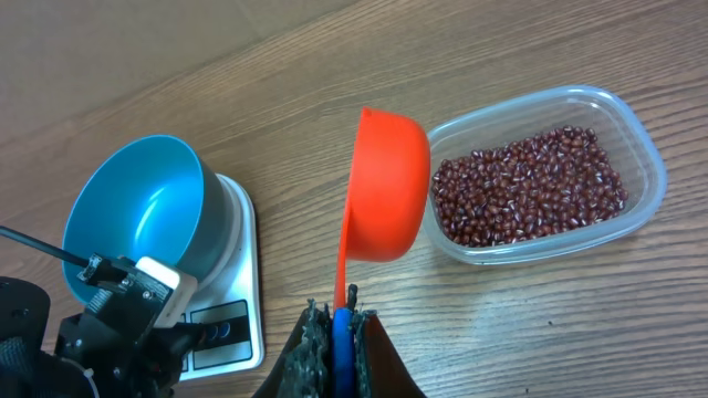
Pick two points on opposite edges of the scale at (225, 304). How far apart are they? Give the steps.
Actual span ~ 20.0 cm
Opposite edges: (222, 373), (229, 179)
Span in the image = sqrt((229 - 222)**2 + (373 - 179)**2) = 194 px
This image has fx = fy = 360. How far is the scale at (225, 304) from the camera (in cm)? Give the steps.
Distance = focal length * actual span / span in the image = 360 * 20.0 / 194 = 37.1 cm
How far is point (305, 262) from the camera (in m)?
0.37
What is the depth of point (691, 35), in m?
0.32
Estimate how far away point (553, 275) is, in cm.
29.0
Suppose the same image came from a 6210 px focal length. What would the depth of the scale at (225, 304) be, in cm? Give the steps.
Distance = focal length * actual span / span in the image = 6210 * 20.0 / 194 = 640.2 cm
